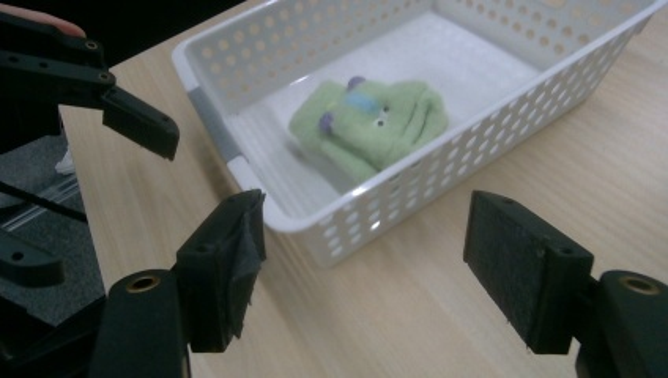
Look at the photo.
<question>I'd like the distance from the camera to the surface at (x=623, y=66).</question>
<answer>11.7 inches</answer>
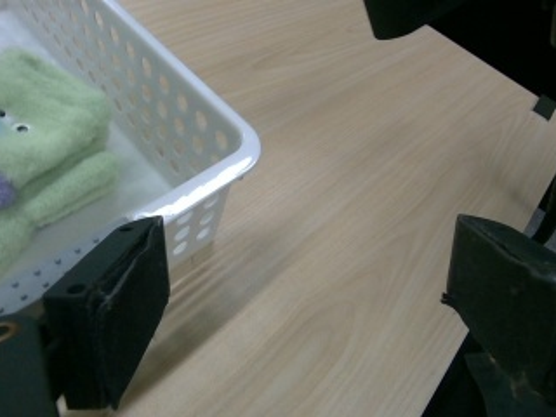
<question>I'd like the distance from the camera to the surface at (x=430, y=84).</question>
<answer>15.5 inches</answer>
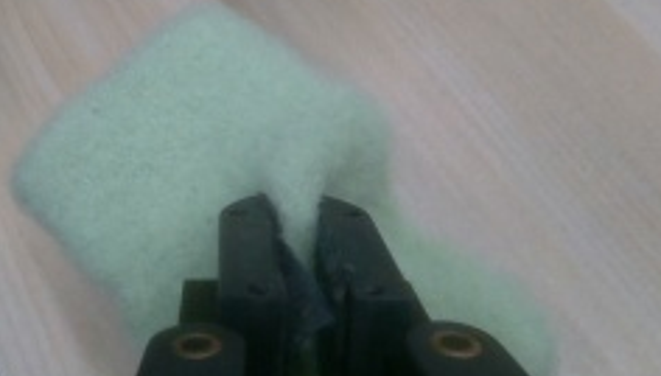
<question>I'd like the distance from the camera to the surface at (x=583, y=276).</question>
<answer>6.1 inches</answer>
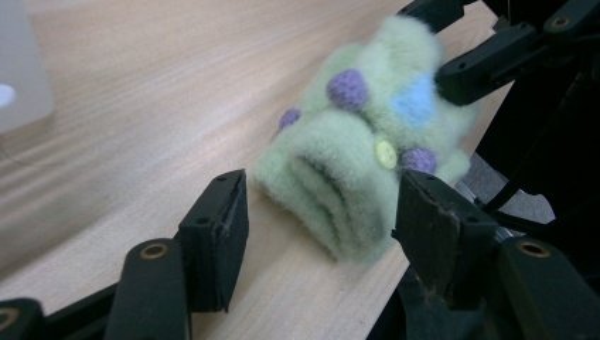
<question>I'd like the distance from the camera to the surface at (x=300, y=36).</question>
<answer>7.5 inches</answer>
